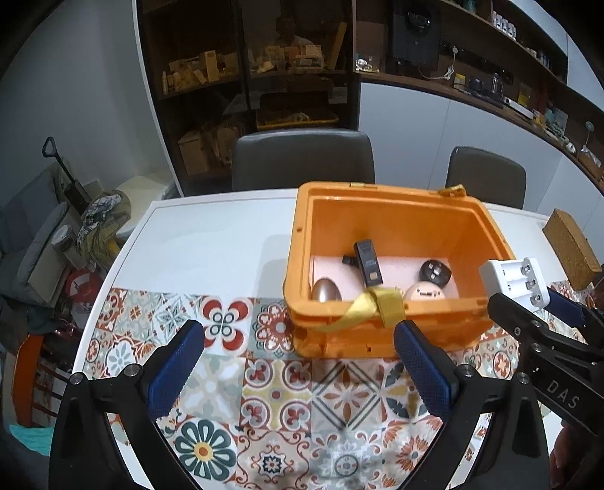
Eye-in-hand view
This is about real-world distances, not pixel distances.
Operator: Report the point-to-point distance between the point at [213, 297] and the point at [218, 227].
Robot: 0.174 m.
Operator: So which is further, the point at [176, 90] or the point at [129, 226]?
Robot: The point at [129, 226].
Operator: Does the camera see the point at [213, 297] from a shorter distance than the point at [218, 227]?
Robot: Yep.
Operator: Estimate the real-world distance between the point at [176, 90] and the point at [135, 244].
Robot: 0.739 m.
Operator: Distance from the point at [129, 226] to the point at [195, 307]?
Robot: 0.895 m.
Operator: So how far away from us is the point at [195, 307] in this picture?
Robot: 0.352 m.
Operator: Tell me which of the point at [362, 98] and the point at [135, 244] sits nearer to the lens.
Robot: The point at [135, 244].
